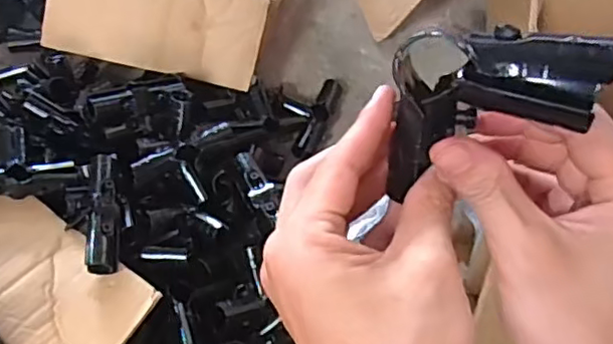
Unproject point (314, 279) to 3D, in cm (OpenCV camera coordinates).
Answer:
(0.1, 4.1, 24.3)

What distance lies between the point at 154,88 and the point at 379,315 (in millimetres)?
582

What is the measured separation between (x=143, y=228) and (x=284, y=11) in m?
0.510

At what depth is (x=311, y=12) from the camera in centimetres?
103.7

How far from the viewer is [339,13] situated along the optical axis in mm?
1041

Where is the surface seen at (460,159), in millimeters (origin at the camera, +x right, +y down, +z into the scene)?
(61, -6, 265)

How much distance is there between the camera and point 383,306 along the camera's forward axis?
23.6 cm

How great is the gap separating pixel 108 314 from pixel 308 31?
0.588 meters

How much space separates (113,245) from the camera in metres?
0.632

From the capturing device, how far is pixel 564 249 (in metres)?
0.264

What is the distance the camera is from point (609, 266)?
256 millimetres

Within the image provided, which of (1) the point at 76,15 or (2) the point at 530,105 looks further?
(1) the point at 76,15

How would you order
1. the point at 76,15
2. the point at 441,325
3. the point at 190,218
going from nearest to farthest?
the point at 441,325
the point at 190,218
the point at 76,15

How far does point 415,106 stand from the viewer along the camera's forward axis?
0.898 ft

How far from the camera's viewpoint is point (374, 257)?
10.12 inches

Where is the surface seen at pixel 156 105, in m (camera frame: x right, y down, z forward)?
(-0.190, -0.084, 0.750)

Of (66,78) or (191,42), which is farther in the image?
(191,42)

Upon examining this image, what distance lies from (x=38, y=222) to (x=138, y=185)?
118mm

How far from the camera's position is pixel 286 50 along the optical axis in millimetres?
982

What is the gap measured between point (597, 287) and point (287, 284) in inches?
4.59

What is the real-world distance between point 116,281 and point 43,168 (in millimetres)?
166

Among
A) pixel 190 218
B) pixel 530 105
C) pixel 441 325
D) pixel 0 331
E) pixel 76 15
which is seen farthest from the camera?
pixel 76 15
